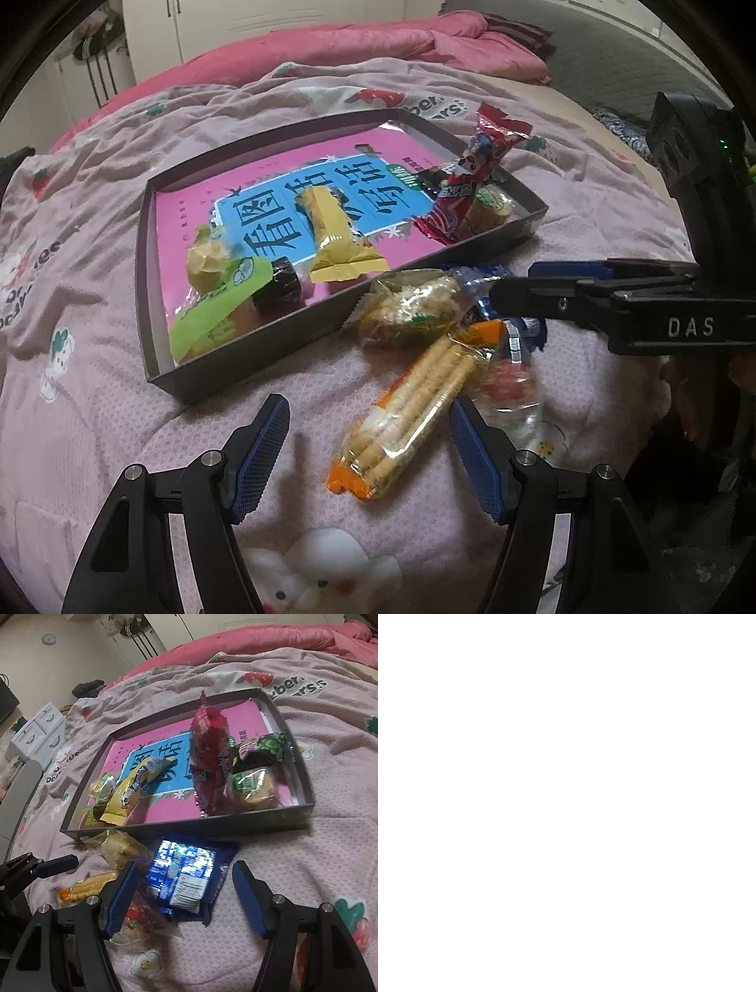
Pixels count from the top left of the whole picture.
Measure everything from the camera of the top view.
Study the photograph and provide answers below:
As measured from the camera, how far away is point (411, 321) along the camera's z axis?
12.8 cm

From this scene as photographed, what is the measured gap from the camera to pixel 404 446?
107mm

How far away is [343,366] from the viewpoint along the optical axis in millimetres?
153

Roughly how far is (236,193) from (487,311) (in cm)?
22.8

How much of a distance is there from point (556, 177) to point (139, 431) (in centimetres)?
46.8

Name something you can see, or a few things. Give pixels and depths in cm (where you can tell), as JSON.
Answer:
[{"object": "green packet", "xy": [217, 307], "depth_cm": 13.5}, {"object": "yellow packet", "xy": [335, 236], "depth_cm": 14.7}, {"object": "deeper pink blanket", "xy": [331, 52]}, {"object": "pale pink quilt", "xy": [95, 402]}, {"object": "shallow dark tray", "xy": [156, 374], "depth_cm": 11.6}]

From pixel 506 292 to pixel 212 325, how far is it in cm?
14.5

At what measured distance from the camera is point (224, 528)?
48 mm

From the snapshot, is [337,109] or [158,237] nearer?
[158,237]

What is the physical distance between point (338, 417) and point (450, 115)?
1.287ft

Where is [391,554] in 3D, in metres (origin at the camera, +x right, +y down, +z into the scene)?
(0.009, 0.108, 0.105)

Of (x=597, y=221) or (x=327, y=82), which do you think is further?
(x=327, y=82)

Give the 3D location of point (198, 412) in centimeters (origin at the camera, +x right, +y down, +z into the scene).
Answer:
(-9.4, 4.8, 13.3)

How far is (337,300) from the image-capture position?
13.9 centimetres

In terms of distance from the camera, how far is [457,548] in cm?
10.8

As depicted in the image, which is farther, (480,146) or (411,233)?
(411,233)

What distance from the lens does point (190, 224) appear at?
0.201 metres

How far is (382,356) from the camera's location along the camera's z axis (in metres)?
0.157
